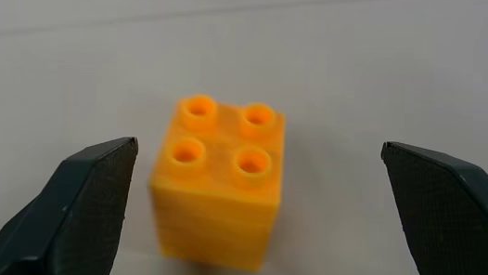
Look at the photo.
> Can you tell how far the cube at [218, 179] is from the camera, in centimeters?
Roughly 9.5 cm.
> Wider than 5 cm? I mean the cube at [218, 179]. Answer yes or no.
No
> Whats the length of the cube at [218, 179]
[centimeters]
About 4.9 cm, I think.
